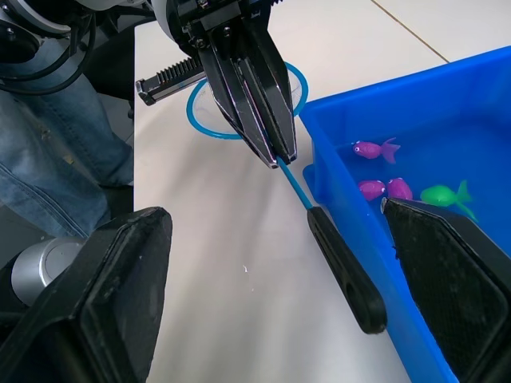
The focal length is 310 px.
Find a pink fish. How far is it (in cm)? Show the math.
Location: (370, 151)
Opposite edges: (356, 142), (395, 151)
Span in the image = √((395 - 356)² + (151 - 142)²) = 40 px
True span ≈ 3.5 cm
Distance from the camera = focal length × true span / span in the image = 310 × 3.5 / 40 = 27.1 cm
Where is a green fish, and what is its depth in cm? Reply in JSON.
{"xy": [439, 195], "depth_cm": 23.7}
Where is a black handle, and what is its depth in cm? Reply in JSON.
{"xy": [364, 299], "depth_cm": 6.6}
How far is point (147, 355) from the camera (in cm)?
7.2
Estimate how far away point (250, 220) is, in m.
0.285
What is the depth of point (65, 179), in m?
1.055
